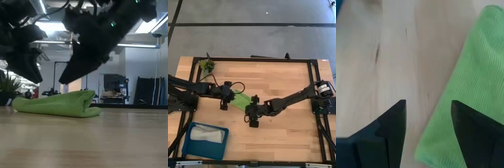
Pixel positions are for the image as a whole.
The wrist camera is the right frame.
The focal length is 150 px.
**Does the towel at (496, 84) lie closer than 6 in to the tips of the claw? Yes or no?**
yes

